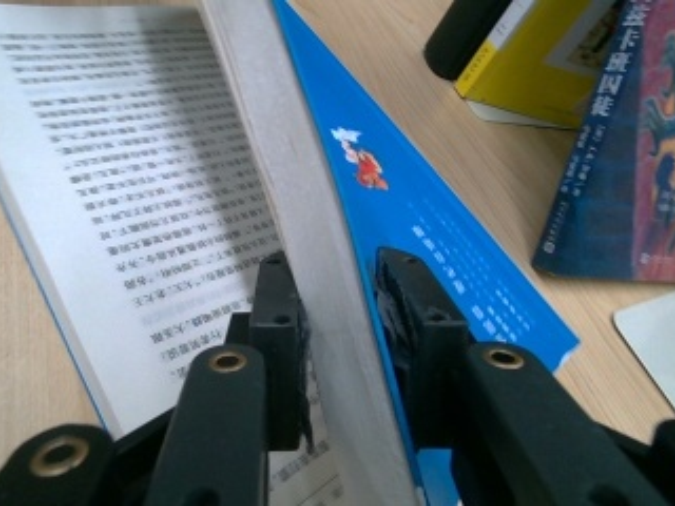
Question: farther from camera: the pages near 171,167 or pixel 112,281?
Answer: pages near 171,167

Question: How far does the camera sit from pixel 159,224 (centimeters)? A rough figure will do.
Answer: 18

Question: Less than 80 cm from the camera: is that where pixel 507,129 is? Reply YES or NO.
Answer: YES

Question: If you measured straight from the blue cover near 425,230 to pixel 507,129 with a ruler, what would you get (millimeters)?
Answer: 192

